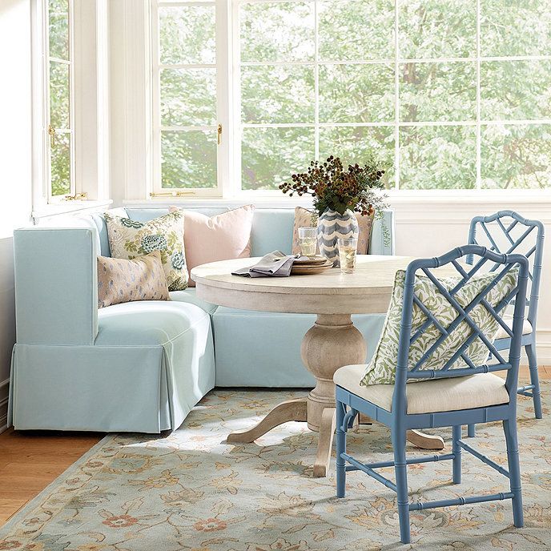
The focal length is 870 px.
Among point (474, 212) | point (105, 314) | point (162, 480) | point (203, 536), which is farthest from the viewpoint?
point (474, 212)

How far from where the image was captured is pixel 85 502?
116 inches

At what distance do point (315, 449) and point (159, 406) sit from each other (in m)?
0.69

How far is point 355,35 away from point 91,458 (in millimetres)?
3200

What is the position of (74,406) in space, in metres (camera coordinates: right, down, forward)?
(-0.86, 0.56, 3.75)

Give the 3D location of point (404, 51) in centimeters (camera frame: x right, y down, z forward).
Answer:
(80, -138, 539)

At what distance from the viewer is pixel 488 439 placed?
12.1ft

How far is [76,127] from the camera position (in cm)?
511

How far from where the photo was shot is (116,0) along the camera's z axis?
5.38 meters

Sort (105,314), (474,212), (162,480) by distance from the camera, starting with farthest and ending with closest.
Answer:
(474,212) > (105,314) > (162,480)

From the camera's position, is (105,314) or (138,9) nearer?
(105,314)

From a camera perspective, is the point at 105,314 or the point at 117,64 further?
the point at 117,64

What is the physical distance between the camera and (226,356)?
4535 mm

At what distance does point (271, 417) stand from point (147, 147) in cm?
248

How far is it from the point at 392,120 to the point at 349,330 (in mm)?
2277

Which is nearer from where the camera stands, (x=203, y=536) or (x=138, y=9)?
(x=203, y=536)

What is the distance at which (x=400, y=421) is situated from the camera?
253 centimetres

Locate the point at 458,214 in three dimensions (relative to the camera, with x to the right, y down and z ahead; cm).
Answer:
(110, -37, 523)

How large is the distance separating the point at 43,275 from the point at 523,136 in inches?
121

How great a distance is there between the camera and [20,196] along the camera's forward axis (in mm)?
4082

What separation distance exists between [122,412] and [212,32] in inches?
107

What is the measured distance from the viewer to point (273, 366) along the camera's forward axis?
4496 mm

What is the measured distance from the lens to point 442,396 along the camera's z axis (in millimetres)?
2557
